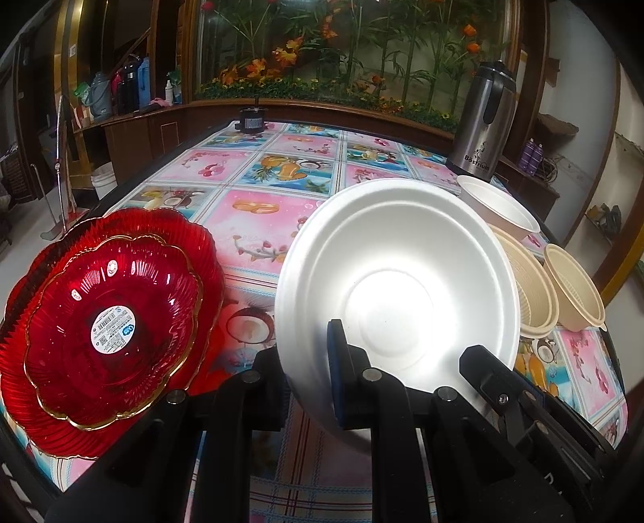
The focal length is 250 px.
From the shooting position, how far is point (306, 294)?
98 mm

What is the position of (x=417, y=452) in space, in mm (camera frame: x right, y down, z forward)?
(26, 46, 43)

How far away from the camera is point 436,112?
1.070 m

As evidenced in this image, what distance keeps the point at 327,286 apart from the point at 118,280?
6.71 inches

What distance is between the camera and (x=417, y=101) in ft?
3.482

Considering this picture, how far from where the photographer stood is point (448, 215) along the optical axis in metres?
0.120

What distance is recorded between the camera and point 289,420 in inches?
4.74

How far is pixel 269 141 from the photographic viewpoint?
46.8 cm

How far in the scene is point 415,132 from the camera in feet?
3.625

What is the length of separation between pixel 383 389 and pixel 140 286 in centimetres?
18.5

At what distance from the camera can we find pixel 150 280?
16.5 cm

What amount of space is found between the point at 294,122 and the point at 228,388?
2.257ft

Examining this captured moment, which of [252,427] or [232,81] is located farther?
[232,81]

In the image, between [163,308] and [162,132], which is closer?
[163,308]

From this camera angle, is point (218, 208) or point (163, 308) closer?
point (163, 308)

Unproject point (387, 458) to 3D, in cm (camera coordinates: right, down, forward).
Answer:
(1.8, 4.6, 4.3)

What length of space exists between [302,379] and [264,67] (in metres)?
1.416

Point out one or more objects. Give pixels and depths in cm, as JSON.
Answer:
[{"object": "white foam bowl", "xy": [397, 282], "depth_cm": 14.2}, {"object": "fruit-print cloth", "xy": [282, 169], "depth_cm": 35.9}]
